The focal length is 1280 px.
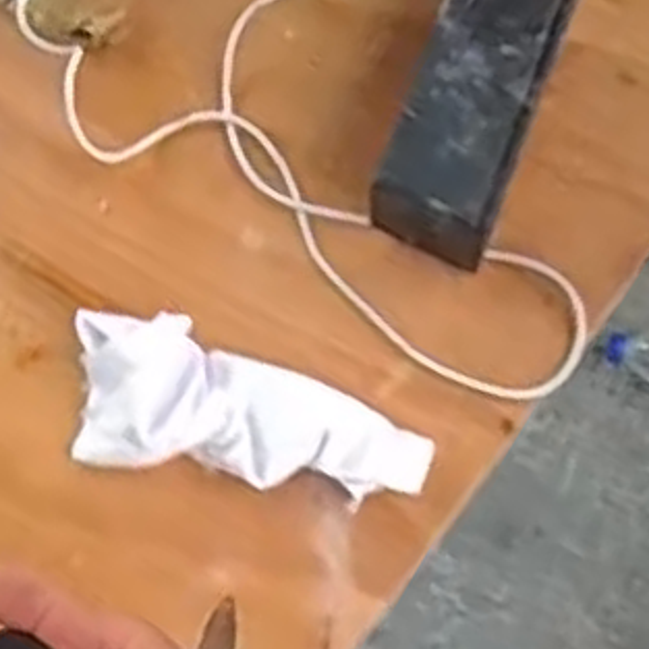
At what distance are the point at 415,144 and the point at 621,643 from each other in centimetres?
87.9

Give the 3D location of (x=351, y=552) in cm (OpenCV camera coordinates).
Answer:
(1.1, 9.9, 56.8)

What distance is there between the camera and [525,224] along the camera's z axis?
0.627m

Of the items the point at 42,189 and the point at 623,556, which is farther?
the point at 623,556

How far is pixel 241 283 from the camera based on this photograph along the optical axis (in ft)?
1.980

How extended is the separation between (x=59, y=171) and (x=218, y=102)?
0.085 metres

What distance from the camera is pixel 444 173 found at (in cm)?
55.8

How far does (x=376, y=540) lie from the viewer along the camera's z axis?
1.872 feet

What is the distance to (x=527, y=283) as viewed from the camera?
60.1 cm

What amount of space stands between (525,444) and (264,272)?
2.587 feet

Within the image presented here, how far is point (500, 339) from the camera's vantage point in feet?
1.951

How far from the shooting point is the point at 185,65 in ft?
2.090

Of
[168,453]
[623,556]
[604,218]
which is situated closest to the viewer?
[168,453]

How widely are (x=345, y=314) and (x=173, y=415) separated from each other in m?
0.097

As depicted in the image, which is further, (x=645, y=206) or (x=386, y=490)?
(x=645, y=206)

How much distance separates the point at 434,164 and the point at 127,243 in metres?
0.151

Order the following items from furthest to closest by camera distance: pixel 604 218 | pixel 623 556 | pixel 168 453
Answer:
pixel 623 556 > pixel 604 218 > pixel 168 453

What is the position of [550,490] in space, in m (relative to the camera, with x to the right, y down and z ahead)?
(0.230, 0.168, 1.338)

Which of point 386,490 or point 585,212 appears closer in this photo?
point 386,490

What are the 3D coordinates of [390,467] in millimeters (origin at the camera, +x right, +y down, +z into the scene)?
(29, 62, 564)

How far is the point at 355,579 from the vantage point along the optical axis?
0.564 m

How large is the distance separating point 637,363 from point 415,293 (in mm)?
810

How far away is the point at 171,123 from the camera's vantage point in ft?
2.026
